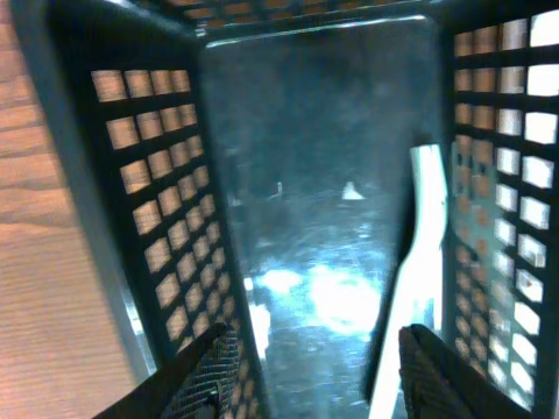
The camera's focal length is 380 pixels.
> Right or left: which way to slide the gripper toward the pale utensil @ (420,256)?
right
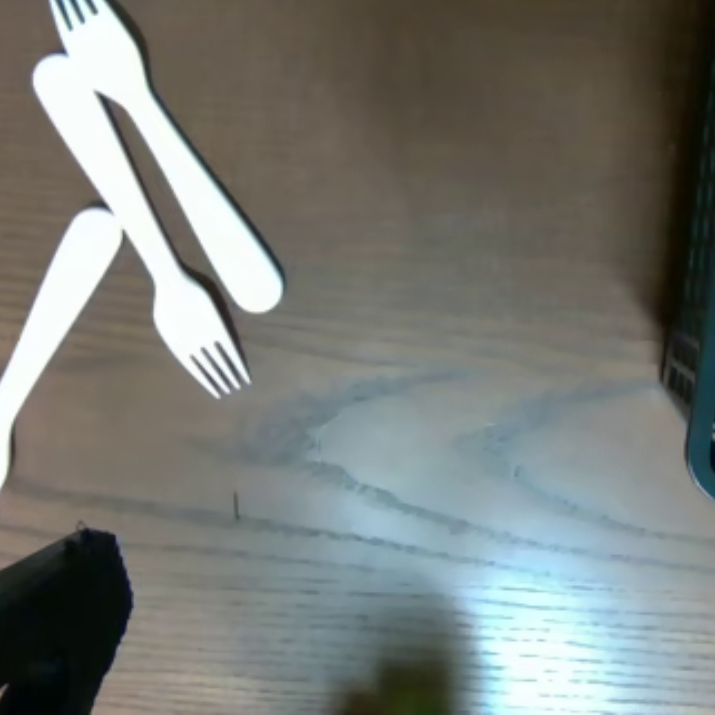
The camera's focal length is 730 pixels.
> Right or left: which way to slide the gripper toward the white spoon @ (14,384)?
left
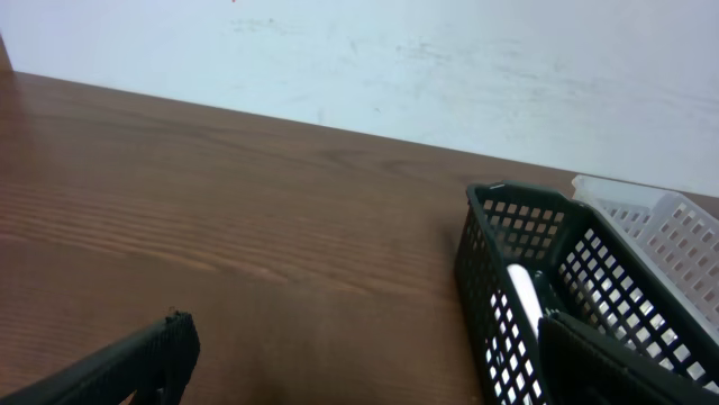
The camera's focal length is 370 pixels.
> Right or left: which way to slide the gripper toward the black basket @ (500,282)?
right
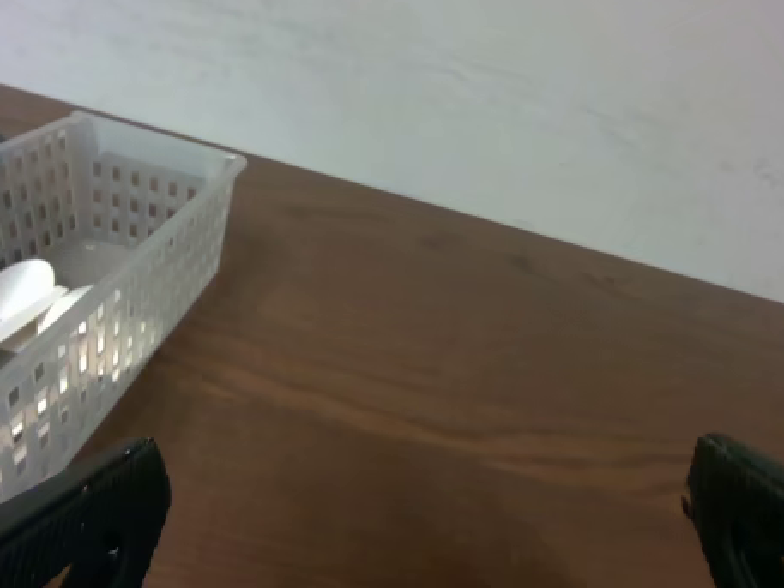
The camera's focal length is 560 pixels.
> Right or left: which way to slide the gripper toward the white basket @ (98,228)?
left
